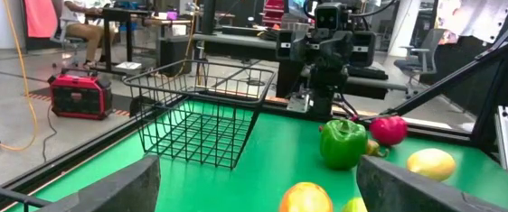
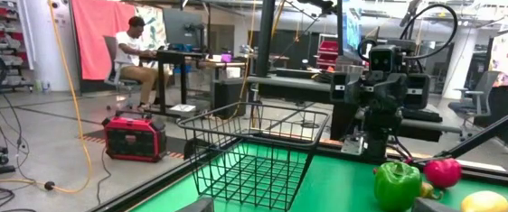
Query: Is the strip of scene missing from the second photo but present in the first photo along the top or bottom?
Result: Bottom.
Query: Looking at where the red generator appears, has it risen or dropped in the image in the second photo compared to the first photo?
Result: Dropped.
